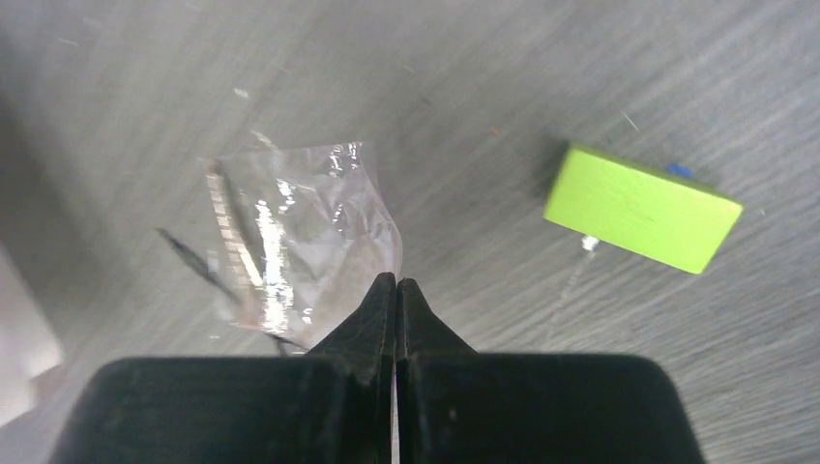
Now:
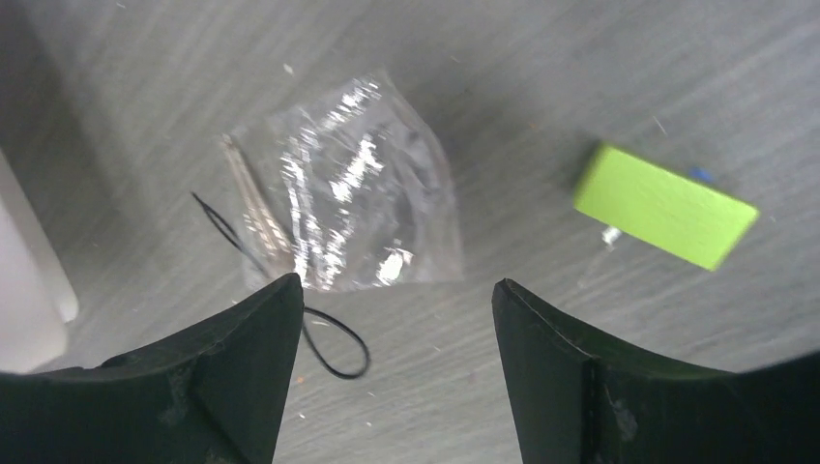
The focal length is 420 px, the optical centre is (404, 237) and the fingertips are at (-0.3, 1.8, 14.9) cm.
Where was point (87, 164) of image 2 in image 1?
[54, 206]
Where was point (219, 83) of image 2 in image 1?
[173, 114]
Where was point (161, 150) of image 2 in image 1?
[125, 186]
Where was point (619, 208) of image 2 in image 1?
[591, 214]
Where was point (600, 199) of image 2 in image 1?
[570, 206]
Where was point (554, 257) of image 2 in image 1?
[534, 268]
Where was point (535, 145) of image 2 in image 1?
[501, 152]
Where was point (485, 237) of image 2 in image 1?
[460, 252]
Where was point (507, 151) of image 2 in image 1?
[472, 160]
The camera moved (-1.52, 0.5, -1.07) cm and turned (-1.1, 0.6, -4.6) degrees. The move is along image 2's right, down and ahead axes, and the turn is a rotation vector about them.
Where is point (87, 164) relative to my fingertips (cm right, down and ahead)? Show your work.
In image 1: (54, 206)
Lens distortion: small
Corrected for the turn = (54, 206) rotated by (1.1, -0.6, 4.6) degrees = (50, 169)
Shift in x = 50 - 87 = -37 px
Pixels from centre = 50 - 404 = -354 px
Depth = (focal length · move right - pixels from centre · move ahead) / shift = (420 · (-1.52) - (-354) · (-1.07)) / (-37) = (-638.4 - 378.78) / (-37) = -1017.18 / (-37) = 27.5 cm
Right of the camera ≈ -21.1 cm
Down from the camera ≈ -4.8 cm
Offset = (right, down, depth) - fingertips = (-21.1, -4.8, 27.5) - (-0.3, 1.8, 14.9) = (-20.8, -6.6, 12.6) cm
Would the fingertips close on that exact spot? no
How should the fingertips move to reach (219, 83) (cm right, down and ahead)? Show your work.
In image 1: (173, 114)
Lens distortion: small
Corrected for the turn = (173, 114) rotated by (1.1, -0.6, 4.6) degrees = (177, 86)
Shift in x = 177 - 219 = -42 px
Pixels from centre = 177 - 404 = -227 px
Depth = (focal length · move right - pixels from centre · move ahead) / shift = (420 · (-1.52) - (-227) · (-1.07)) / (-42) = (-638.4 - 242.89) / (-42) = -881.29 / (-42) = 21.0 cm
Right of the camera ≈ -9.4 cm
Down from the camera ≈ -7.8 cm
Offset = (right, down, depth) - fingertips = (-9.4, -7.8, 21.0) - (-0.3, 1.8, 14.9) = (-9.1, -9.6, 6.1) cm
Would the fingertips close on that exact spot? no
